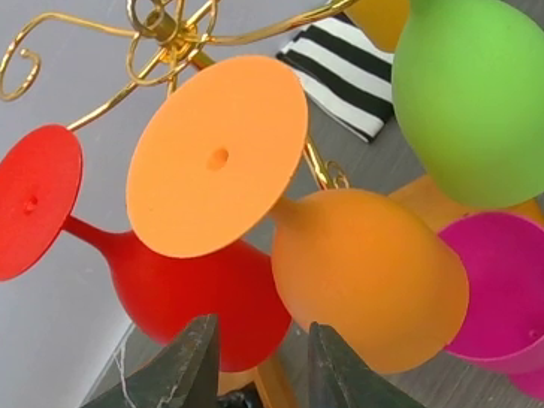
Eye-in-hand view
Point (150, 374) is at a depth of 10 cm.
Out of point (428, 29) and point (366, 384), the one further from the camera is point (428, 29).
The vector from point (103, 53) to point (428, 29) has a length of 43 cm.
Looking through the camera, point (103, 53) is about 60 cm away.
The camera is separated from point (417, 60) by 26 cm.
